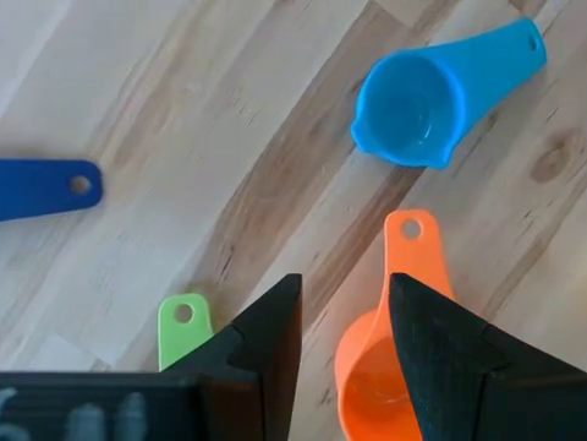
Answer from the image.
Pointing the fingers straight at the green handle near 185,325 calls for a shift of 8.5cm left and 7.7cm down.
To center on the orange handle near 412,250, the arm must translate right.
The side of the gripper that the blue-violet handle near 11,190 is on is the left.
Depth-wise, along the approach, the blue-violet handle near 11,190 lies in front of the fingers by 11.2cm.
The forward distance from the fingertips along the gripper's pointing direction to the orange handle near 412,250 is 9.5cm.
